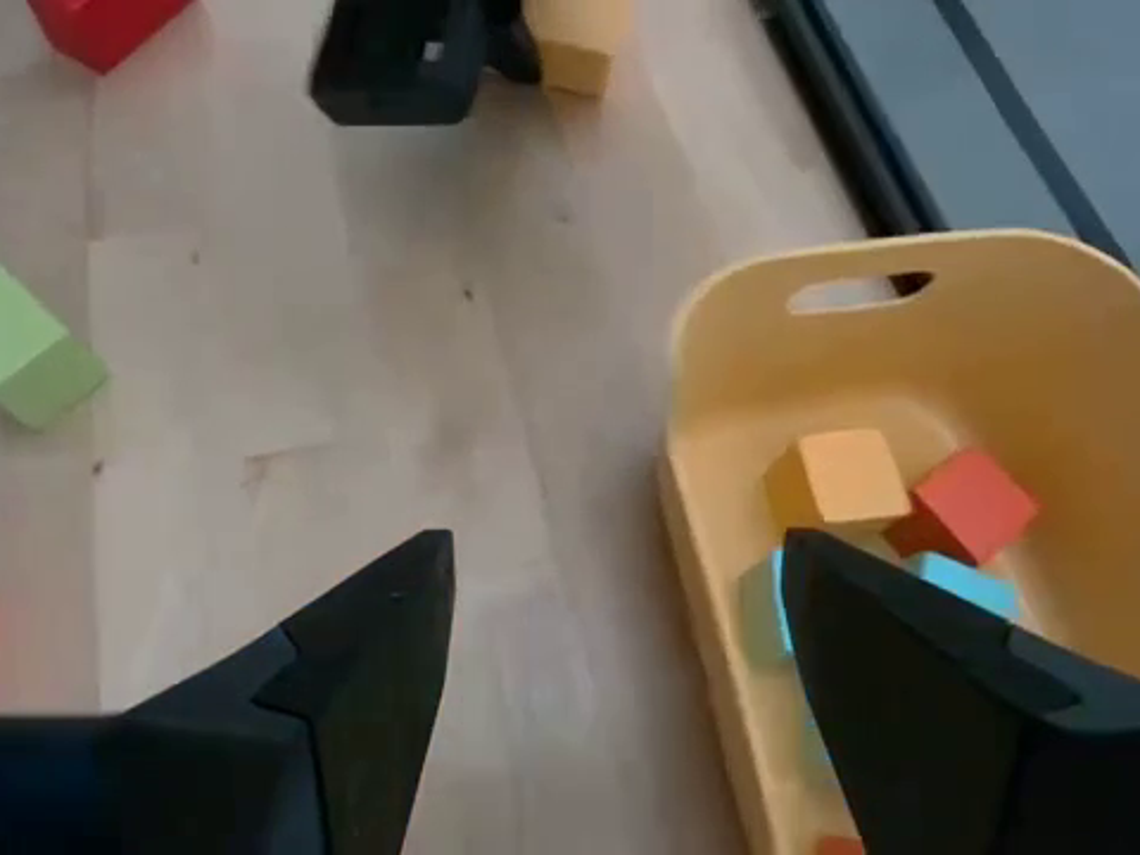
Should a rope on the yellow tray at x=1015, y=312 be pulled rightwards to centre it in the frame? No
Starting from the centre of the picture, which direction leads toward the yellow tray at x=1015, y=312, left or right? Right
The orange cube at x=841, y=478 never gets reached by a sideways scan starting at the image centre if the scan goes which way, left or right? Left
